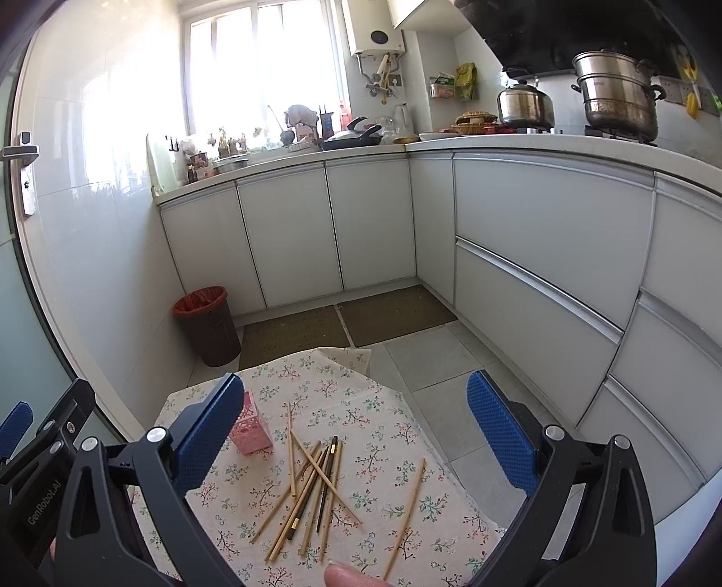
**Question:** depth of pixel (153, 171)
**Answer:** 0.917 metres

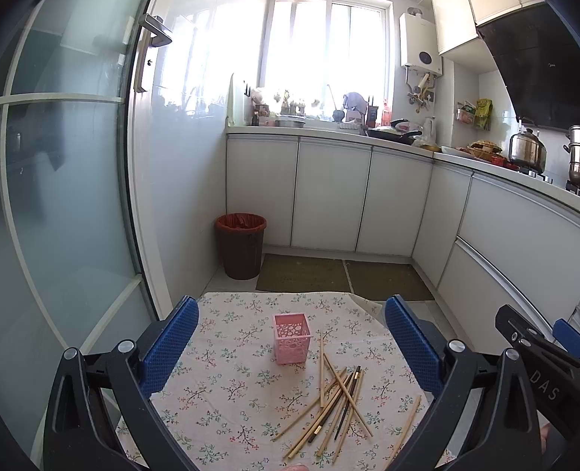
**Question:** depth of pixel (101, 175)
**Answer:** 0.286 metres

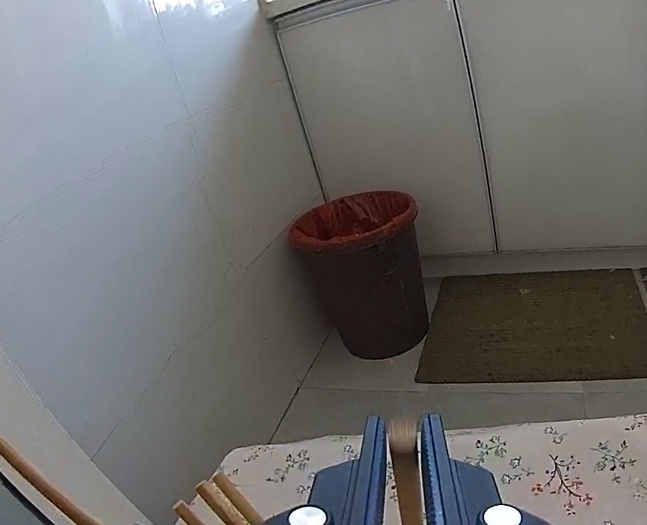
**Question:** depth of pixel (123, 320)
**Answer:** 0.588 metres

